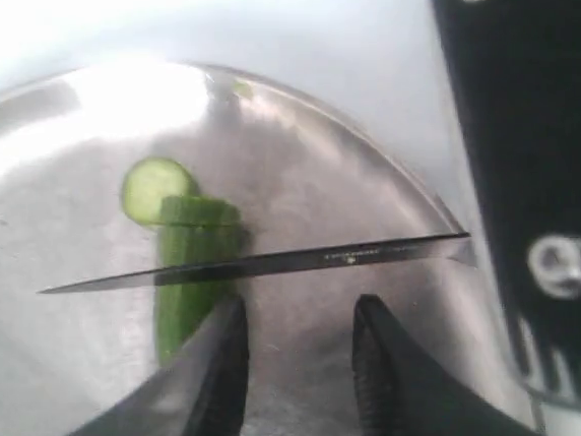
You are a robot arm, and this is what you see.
The point at [117, 219] is at a depth of 7.5 inches.
Measured point to point, the point at [86, 179] and the point at [270, 247] are 3.1 inches apart.
The point at [86, 179] has a depth from the camera of 7.7 inches.
The distance between the camera and the point at [92, 51] comes out to 8.3 inches.
The point at [203, 357] and the point at [50, 198] differ in depth, and the closer of them is the point at [203, 357].
In this image, the depth of the point at [323, 170] is roughly 7.2 inches.
The distance between the camera and the point at [270, 247] comes out to 7.0 inches.
